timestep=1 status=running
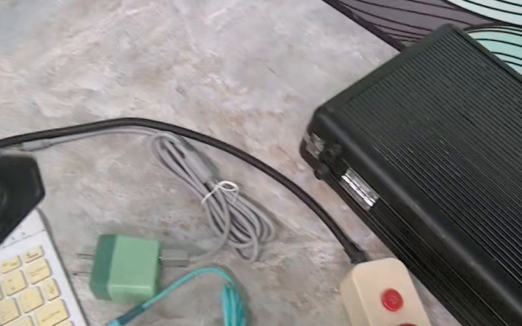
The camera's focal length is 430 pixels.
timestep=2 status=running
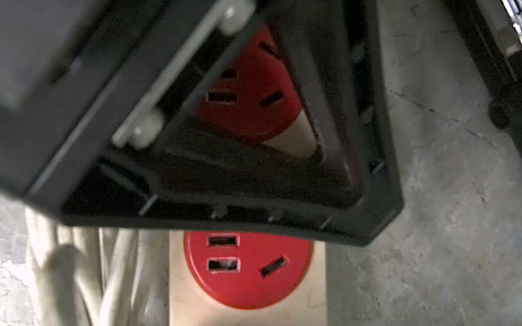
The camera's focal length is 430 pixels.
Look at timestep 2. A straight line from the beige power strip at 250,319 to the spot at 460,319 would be 8.6 cm long.
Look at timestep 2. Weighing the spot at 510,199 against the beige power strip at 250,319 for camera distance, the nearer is the beige power strip at 250,319.
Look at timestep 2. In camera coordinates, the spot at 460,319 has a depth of 16.1 cm.
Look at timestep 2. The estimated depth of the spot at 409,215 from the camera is 16.4 cm.
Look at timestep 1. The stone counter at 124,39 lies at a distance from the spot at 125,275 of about 26.2 cm.
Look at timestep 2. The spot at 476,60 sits 16.5 cm from the camera.
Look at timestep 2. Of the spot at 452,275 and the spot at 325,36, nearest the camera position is the spot at 325,36.
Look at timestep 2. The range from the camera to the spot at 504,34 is 14.8 cm.
